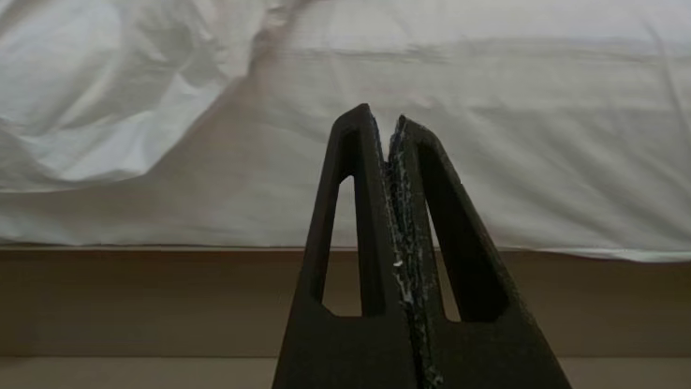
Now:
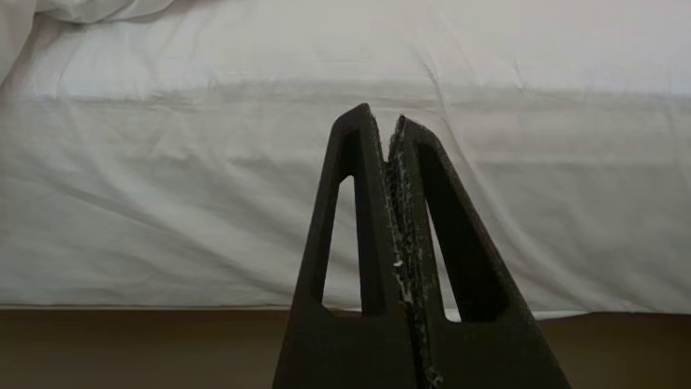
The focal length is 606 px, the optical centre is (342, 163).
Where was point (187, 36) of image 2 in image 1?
out of view
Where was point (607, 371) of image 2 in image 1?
out of view
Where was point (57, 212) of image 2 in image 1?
[301, 157]
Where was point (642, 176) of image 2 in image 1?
out of view
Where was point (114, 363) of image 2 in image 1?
[279, 315]
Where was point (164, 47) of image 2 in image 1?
[411, 8]
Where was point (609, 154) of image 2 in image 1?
out of view
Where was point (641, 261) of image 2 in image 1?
out of view
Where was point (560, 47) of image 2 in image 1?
out of view
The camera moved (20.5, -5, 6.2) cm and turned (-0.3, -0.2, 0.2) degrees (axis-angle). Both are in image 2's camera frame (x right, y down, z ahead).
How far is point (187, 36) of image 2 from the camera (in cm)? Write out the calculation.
In image 1: out of view, so can't triangulate
Estimated depth ~ 48.5 cm
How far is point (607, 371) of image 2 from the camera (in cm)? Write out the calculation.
In image 1: out of view, so can't triangulate
Estimated depth ~ 80.6 cm
